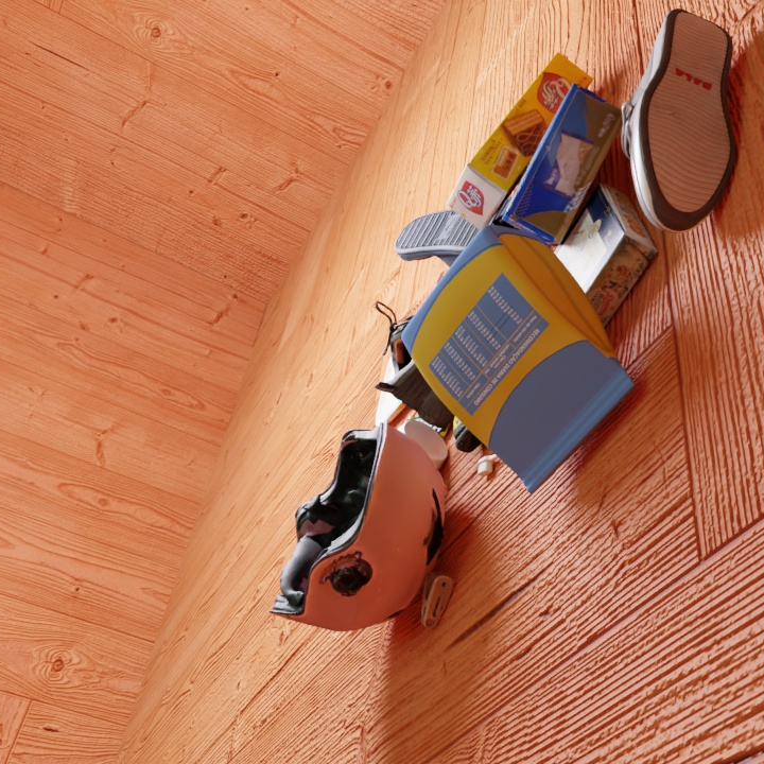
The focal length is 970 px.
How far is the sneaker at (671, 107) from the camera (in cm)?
93.4
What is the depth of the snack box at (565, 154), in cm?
111.0
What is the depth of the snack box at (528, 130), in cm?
127.3
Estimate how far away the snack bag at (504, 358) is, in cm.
91.5
